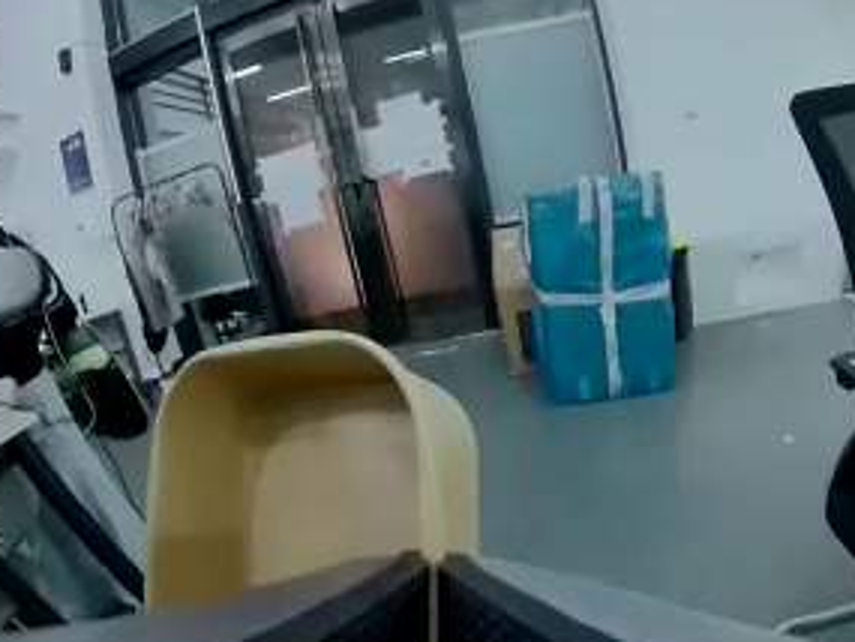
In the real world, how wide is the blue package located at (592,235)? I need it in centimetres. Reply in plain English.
The blue package located at (592,235) measures 48.3 centimetres across.

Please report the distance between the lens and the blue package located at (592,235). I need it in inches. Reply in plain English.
Along the camera's viewing axis, the blue package located at (592,235) is 61.1 inches out.

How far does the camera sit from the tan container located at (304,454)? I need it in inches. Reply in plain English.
The z-distance from the camera to the tan container located at (304,454) is 5.9 inches.

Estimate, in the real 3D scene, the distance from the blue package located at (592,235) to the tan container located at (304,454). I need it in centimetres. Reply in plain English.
The distance separating the blue package located at (592,235) and the tan container located at (304,454) is roughly 158.4 centimetres.

